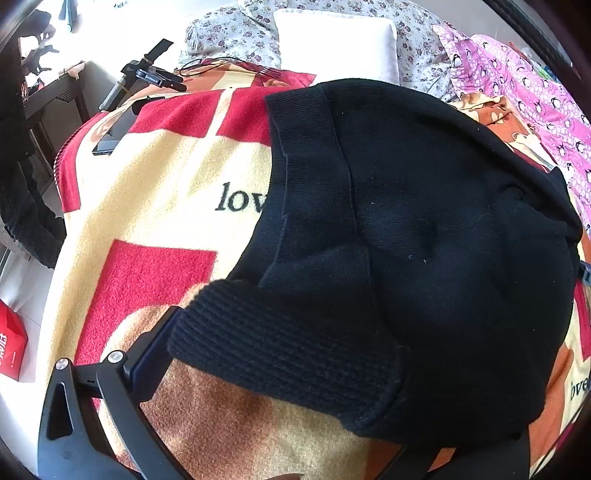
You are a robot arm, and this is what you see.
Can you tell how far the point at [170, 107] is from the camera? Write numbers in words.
One hundred seventy-nine millimetres
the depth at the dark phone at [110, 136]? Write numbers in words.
Two hundred sixty-six millimetres
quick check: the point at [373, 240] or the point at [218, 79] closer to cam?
The point at [373, 240]
